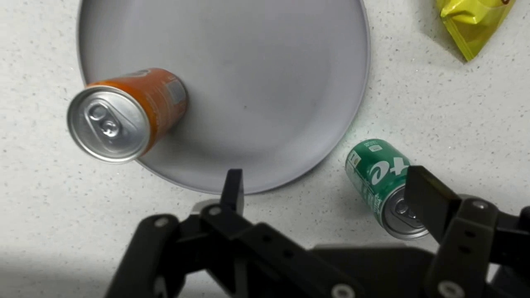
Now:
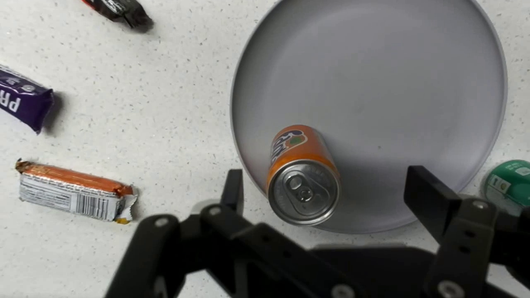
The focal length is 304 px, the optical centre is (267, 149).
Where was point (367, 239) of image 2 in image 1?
hidden
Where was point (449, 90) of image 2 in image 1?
[318, 56]
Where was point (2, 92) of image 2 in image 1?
out of view
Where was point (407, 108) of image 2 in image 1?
[275, 69]
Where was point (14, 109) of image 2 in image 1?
out of view
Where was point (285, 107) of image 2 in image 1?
[145, 46]
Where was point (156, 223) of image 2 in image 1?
on the gripper
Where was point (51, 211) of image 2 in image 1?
out of view
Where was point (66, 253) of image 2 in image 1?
out of view
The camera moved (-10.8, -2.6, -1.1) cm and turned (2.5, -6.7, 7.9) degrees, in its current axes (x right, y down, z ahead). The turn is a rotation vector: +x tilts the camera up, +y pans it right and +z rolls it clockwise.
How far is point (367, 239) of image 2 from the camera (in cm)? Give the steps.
In image 1: hidden, so can't triangulate
Depth by eye: about 34.6 cm
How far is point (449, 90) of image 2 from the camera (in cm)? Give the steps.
In image 1: (318, 56)
Lens distortion: small
Without the rotation = (318, 56) rotated by (-2.5, 6.7, -7.9) degrees = (342, 60)
Parallax in x = 342 - 449 = -107 px
Pixels from centre = 342 - 267 = 75 px
Depth = (focal length * move right - pixels from centre * move ahead) / parallax = (304 * (-10.8) - 75 * (-1.1)) / (-107) = (-3283.2 - (-82.5)) / (-107) = -3200.7 / (-107) = 29.9 cm
